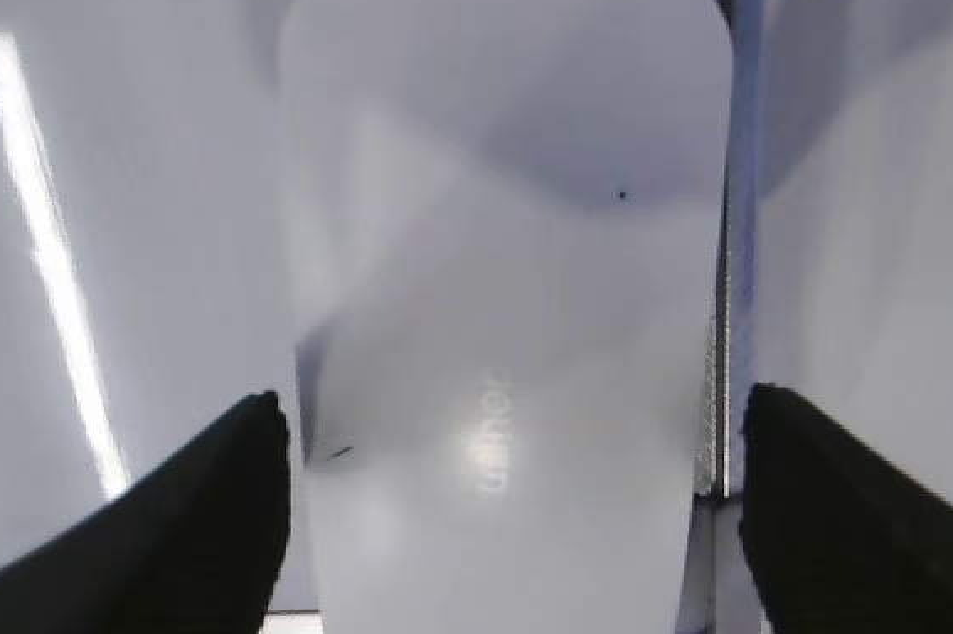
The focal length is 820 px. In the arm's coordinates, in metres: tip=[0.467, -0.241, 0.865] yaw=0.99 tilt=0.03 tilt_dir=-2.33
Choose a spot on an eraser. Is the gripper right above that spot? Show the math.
Eraser: at (507, 281)
Going straight down, the gripper lands at: (511, 426)
Offset right in the picture ≈ -0.001 m
Offset up in the picture ≈ 0.023 m
Picture right, in the arm's axes = (cos(yaw), sin(yaw)) = (cos(0.99), sin(0.99)) = (0.549, 0.836)
Picture up, in the arm's axes = (-sin(yaw), cos(yaw)) = (-0.836, 0.549)
Move = offset right × picture right + offset up × picture up = -0.001 × (0.549, 0.836) + 0.023 × (-0.836, 0.549) = (-0.020, 0.012) m
New position = tip + move = (0.467, -0.241) + (-0.020, 0.012) = (0.447, -0.229) m
Distance to move = √((-0.020)² + 0.012²) = 0.023 m
Lined up (within 0.02 m)? 0.023 ≥ 0.02, so no
